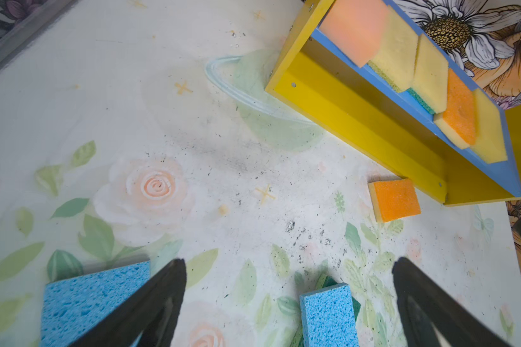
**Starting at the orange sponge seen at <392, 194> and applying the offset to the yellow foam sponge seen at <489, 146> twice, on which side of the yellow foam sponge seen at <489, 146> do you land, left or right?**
Right

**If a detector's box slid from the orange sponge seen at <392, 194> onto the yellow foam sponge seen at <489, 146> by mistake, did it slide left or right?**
Right

